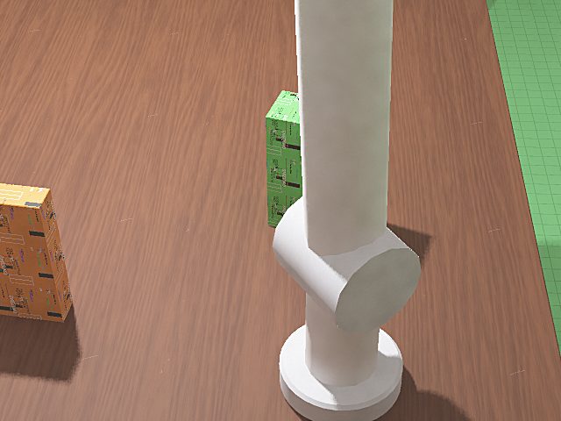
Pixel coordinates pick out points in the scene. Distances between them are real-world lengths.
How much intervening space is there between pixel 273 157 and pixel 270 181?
4.0 cm

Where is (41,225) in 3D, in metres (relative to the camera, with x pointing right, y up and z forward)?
(-0.259, -0.017, 1.099)

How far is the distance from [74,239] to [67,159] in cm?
17.7

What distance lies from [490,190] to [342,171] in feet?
1.795

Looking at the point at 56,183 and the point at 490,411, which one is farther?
the point at 56,183

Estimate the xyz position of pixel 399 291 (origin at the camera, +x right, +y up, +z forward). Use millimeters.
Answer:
(116, -79, 990)

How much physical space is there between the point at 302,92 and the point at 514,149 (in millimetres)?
674

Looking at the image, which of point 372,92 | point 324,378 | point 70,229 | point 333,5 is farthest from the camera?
point 70,229

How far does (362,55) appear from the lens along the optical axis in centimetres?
80.7

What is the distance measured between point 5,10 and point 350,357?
1.045m

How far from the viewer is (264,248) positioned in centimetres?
129.3

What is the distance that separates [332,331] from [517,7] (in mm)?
2913

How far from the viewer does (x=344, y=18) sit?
2.567 ft

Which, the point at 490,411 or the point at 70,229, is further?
the point at 70,229

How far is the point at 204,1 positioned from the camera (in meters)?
1.793

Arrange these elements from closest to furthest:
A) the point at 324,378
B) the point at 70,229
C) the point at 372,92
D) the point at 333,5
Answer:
the point at 333,5
the point at 372,92
the point at 324,378
the point at 70,229

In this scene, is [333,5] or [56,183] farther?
[56,183]

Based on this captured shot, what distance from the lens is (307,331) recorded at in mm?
1061

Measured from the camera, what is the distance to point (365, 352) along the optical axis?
3.444 feet

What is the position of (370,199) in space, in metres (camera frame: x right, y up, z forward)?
(0.081, 0.010, 0.912)

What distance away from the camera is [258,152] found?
145.1cm

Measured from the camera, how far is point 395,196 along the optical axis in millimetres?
1371

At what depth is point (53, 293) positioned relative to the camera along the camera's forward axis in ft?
3.826
